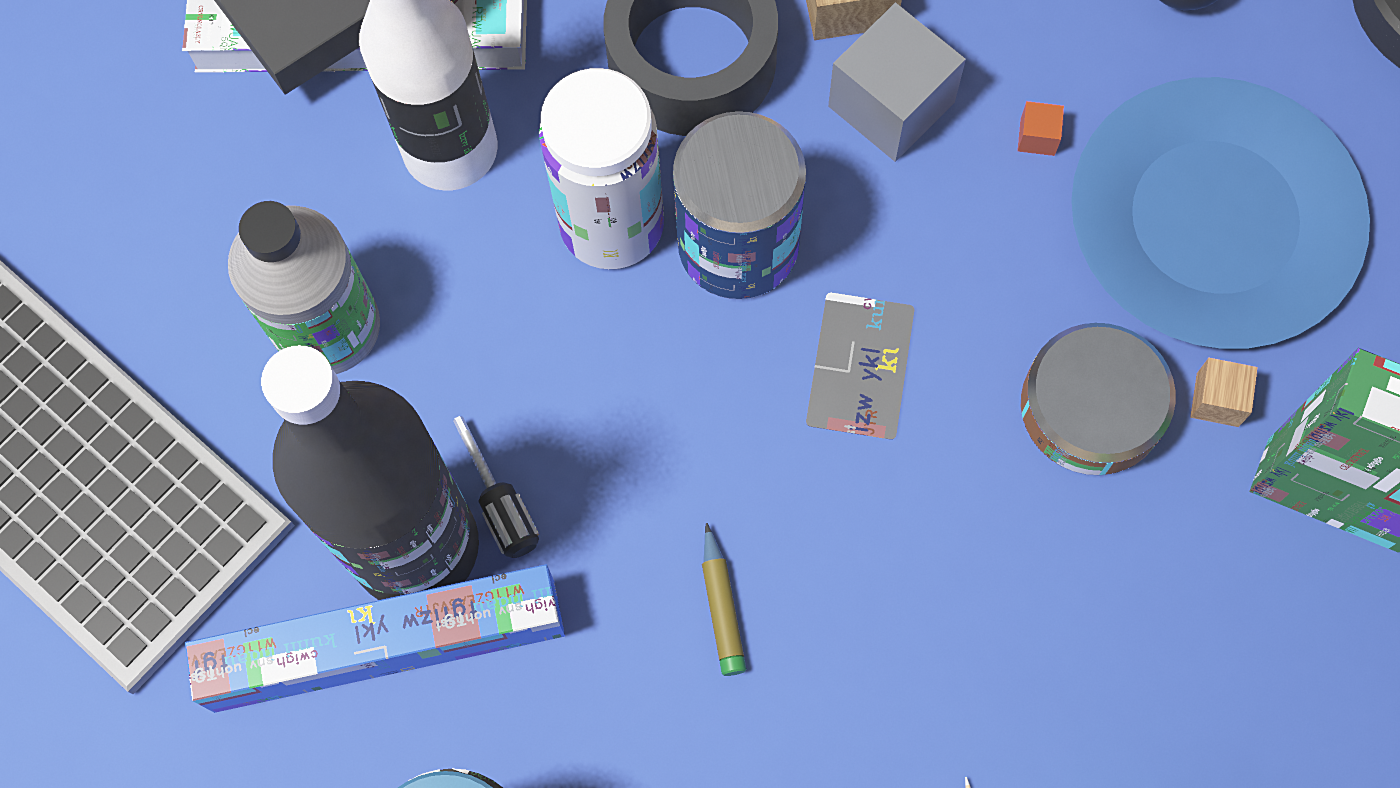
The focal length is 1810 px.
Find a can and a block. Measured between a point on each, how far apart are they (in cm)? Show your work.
Can: at (1097, 398), depth ≈ 103.9 cm
Block: at (895, 81), depth ≈ 108.0 cm
Offset across the image ≈ 21.9 cm
Depth offset = 108.0 - 103.9 = 4.1 cm
Distance = √(offset across the image² + depth offset²) = √(21.9² + 4.1²) = 22.3 cm
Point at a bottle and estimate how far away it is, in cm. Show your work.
Location: (367, 478)
Edge pixels: (292, 509), (429, 435)
Apparent span = √((429 - 292)² + (509 - 435)²) = 156 px
Physical span ≈ 7.4 cm
Depth = focal length · physical span / apparent span = 1810 · 7.4 / 156 = 85.9 cm
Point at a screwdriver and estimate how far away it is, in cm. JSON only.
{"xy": [501, 505], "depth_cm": 103.7}
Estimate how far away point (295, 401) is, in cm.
76.5
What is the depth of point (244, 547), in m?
1.040
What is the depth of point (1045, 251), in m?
1.105
